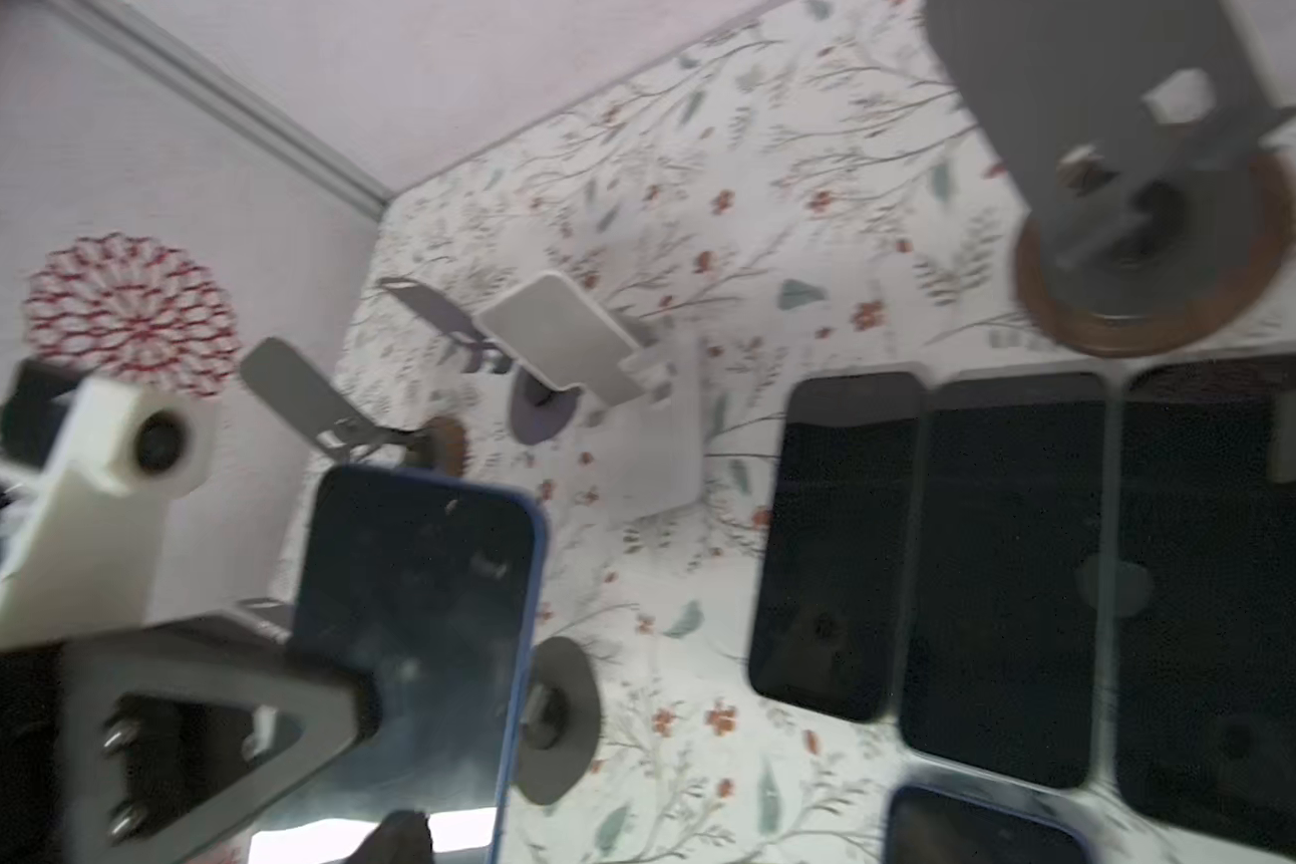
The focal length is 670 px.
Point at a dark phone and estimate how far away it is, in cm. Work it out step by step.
Pixel: (828, 631)
Endpoints: (816, 709), (868, 374)
Span in pixels = sqrt((868 - 816)**2 + (709 - 374)**2) = 339 px
True span ~ 14.6 cm
Distance = focal length * true span / span in pixels = 670 * 14.6 / 339 = 28.9 cm
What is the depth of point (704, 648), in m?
0.344
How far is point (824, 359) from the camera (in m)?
0.350
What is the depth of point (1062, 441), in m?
0.259
